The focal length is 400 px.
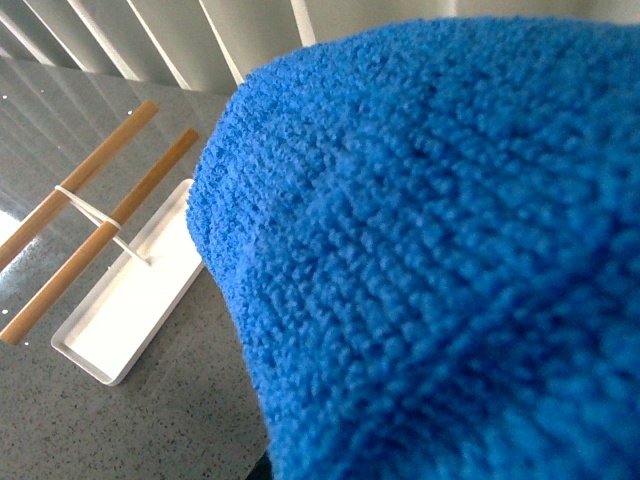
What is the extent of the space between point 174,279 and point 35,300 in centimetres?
13.6

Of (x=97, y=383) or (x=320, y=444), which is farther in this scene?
(x=97, y=383)

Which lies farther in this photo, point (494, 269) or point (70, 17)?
point (70, 17)

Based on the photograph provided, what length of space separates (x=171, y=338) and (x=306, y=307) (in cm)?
36.1

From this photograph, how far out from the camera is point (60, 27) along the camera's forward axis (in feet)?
2.31

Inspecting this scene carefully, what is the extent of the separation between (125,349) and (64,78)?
68.6cm

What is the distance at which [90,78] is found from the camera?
77.1 centimetres

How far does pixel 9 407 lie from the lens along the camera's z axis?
381mm

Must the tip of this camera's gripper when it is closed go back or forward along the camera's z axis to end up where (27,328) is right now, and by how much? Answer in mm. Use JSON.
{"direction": "forward", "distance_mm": 193}

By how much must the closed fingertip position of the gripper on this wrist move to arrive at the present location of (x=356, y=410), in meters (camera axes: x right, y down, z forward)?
(-0.003, 0.000, -0.046)

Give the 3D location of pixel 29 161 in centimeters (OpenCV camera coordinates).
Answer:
(-48.2, -13.8, 65.3)

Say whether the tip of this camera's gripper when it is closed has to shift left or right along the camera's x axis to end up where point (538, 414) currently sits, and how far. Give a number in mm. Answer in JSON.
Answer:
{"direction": "right", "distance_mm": 18}

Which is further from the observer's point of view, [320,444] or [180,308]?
[180,308]

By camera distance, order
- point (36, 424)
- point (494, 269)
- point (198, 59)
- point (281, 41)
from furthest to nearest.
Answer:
point (198, 59), point (281, 41), point (36, 424), point (494, 269)

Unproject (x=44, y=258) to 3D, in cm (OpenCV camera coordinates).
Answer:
(-34.3, 1.7, 49.0)

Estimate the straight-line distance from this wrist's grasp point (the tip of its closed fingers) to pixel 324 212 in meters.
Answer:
0.04

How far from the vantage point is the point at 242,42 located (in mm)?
548

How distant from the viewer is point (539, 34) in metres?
0.06

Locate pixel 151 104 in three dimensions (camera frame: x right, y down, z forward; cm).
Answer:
(-16.0, -13.3, 37.4)

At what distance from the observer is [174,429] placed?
336 millimetres

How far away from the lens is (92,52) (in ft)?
2.39

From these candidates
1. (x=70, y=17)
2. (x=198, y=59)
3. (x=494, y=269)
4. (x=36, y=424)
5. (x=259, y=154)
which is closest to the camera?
(x=494, y=269)

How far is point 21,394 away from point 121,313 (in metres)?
0.12

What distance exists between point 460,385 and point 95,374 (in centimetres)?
40.8

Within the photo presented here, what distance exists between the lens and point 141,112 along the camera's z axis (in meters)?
0.37

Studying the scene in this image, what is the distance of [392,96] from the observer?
70 mm

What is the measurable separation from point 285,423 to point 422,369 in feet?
0.08
